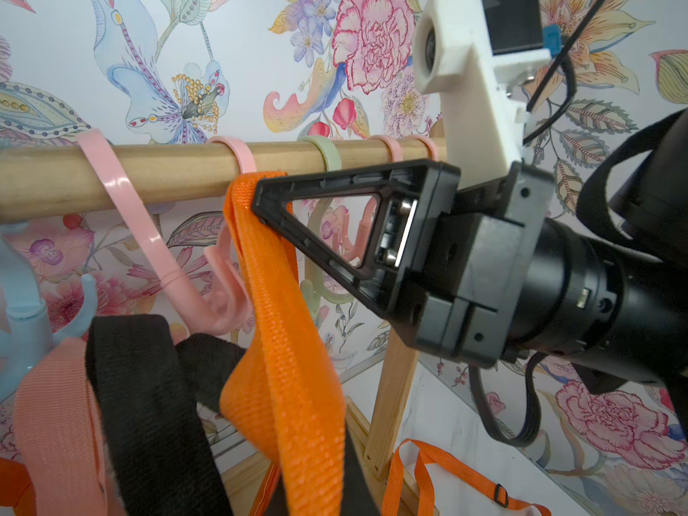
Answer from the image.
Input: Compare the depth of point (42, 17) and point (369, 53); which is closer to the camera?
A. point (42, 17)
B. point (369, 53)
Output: A. point (42, 17)
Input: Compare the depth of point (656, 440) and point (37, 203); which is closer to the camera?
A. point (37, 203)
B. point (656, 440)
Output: A. point (37, 203)
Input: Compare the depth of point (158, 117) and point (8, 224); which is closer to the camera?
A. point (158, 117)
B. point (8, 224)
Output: B. point (8, 224)
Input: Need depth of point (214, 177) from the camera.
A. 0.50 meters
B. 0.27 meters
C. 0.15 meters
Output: C. 0.15 meters
